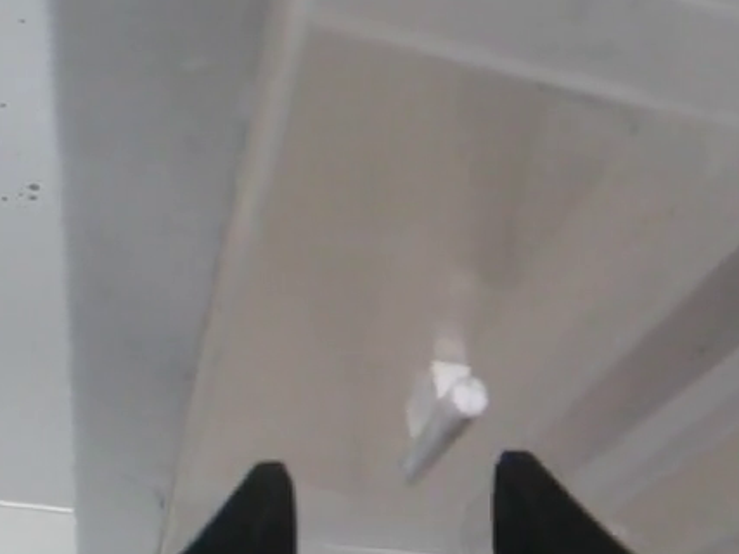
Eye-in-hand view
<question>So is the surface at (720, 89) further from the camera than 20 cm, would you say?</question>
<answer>no</answer>
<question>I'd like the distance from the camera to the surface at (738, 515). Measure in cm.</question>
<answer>It's about 20.5 cm away.</answer>
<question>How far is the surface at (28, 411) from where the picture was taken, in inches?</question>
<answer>The surface at (28, 411) sits about 27.4 in away.</answer>
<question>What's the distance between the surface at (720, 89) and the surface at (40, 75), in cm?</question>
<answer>Around 37.0 cm.</answer>
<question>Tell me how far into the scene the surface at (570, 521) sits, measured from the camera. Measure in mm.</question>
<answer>Roughly 95 mm.</answer>
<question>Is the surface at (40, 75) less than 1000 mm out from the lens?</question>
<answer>yes</answer>
